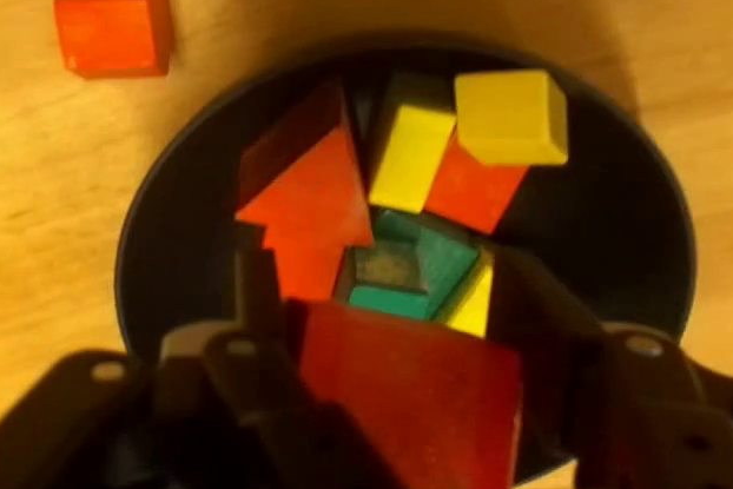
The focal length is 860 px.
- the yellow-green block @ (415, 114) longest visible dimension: 0.04 m
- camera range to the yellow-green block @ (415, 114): 0.26 m
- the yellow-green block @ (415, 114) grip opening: 0.02 m
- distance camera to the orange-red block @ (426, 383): 0.15 m
